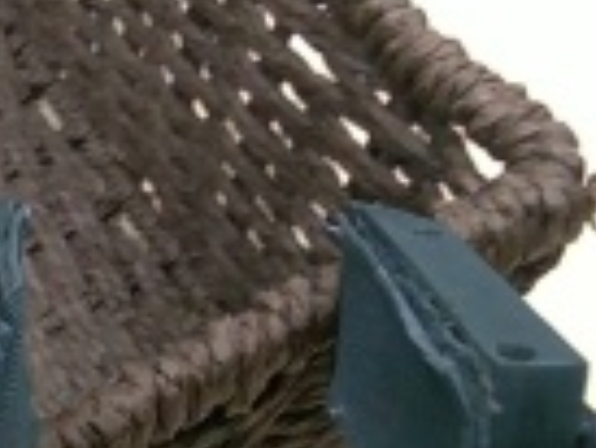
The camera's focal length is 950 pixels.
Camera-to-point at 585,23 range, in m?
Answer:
0.345 m
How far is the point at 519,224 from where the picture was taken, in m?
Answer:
0.138 m
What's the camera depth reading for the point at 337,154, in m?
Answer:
0.187 m
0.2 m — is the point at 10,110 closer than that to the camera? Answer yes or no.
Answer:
no
